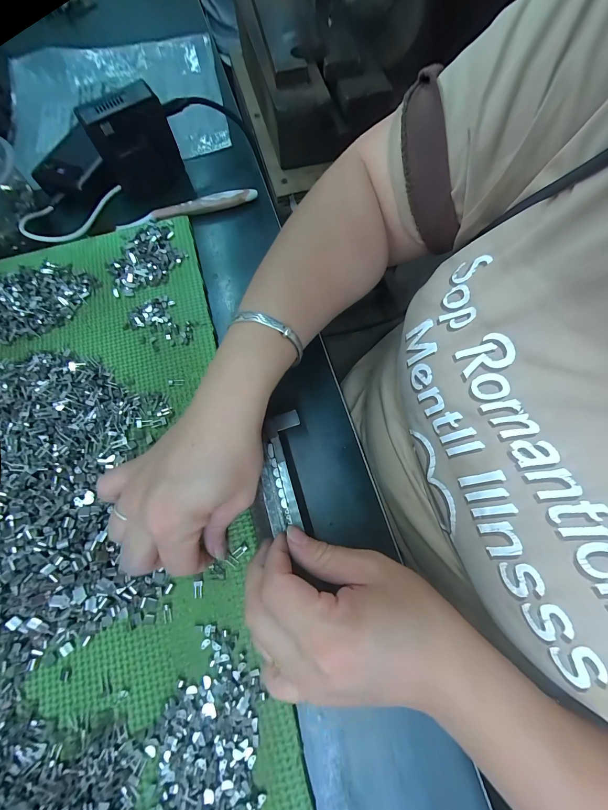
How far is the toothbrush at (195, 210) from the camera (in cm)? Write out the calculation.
Edge pixels: (116, 226), (256, 198)
Physical span across the view: about 15.0 cm
Span in pixels = sqrt((256 - 116)^2 + (226 - 198)^2) = 143 px
Focal length: about 300 px
Distance from the camera = focal length * physical span / span in pixels = 300 * 15.0 / 143 = 31.5 cm
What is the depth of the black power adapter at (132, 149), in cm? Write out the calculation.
Edge pixels: (110, 93), (162, 196)
Physical span across the view: about 12.2 cm
Span in pixels = sqrt((162 - 110)^2 + (196 - 93)^2) = 115 px
Distance from the camera = focal length * physical span / span in pixels = 300 * 12.2 / 115 = 31.8 cm
